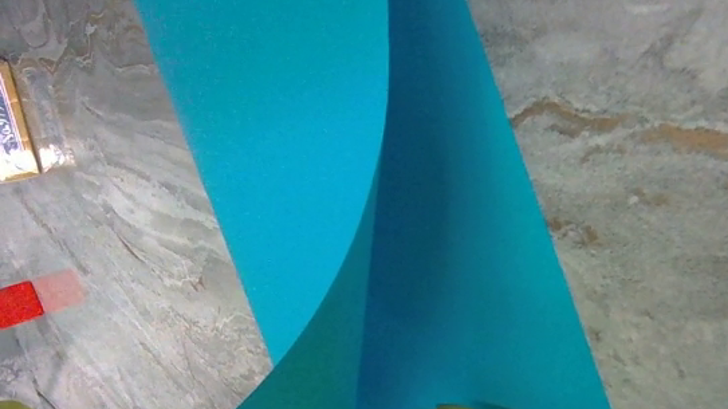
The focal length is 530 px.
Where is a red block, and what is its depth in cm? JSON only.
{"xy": [19, 299], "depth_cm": 40.3}
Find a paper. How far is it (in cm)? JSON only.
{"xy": [400, 259], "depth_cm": 9.6}
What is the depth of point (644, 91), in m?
0.06
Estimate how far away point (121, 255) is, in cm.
22.6
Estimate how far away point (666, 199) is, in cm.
6.5
